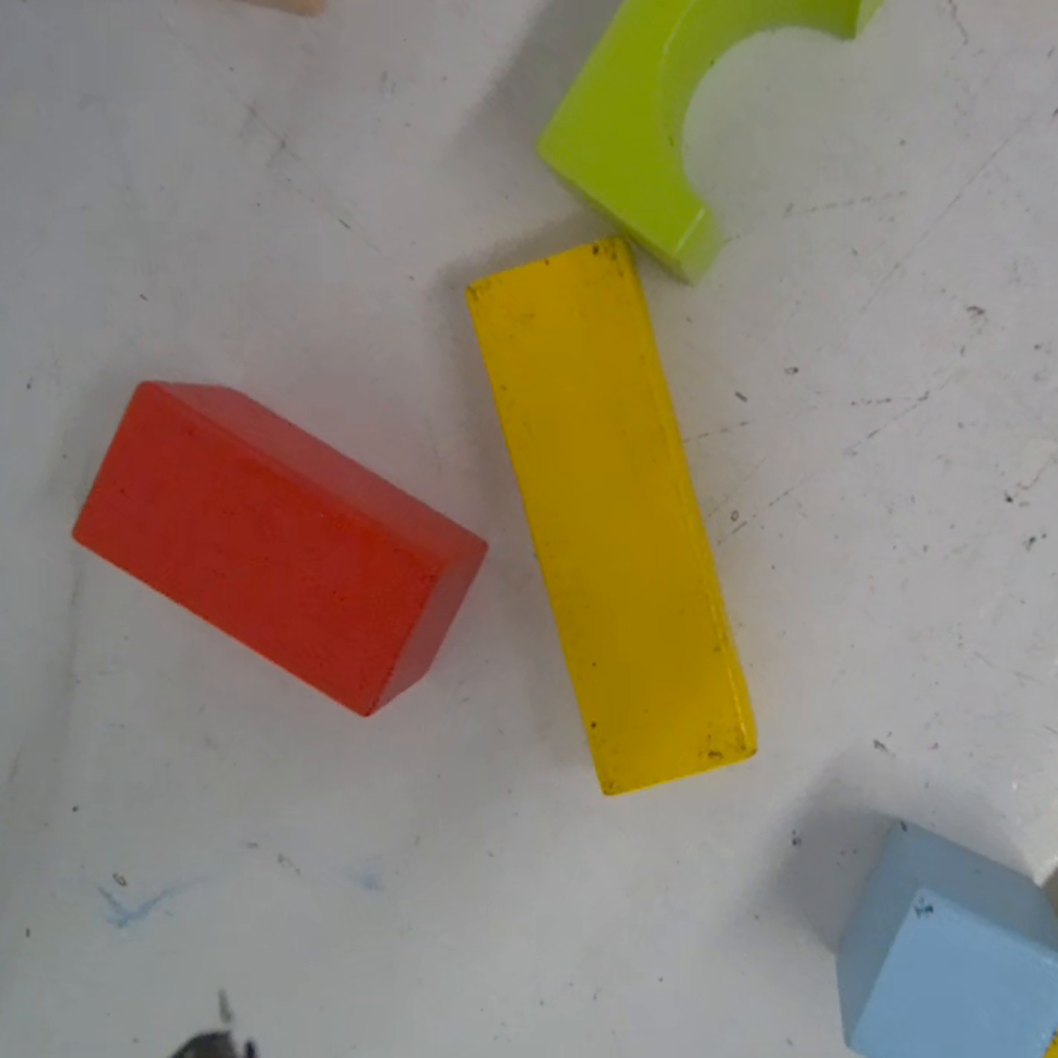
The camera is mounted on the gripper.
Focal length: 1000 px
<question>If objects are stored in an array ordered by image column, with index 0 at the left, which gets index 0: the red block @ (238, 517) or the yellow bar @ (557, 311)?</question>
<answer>The red block</answer>
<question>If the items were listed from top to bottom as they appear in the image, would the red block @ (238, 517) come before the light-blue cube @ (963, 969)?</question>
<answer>Yes</answer>
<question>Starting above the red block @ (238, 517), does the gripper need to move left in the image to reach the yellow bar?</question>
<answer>No</answer>
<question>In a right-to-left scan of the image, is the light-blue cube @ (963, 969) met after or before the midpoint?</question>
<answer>Before</answer>
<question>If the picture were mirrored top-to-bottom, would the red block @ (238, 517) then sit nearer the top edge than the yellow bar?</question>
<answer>Yes</answer>
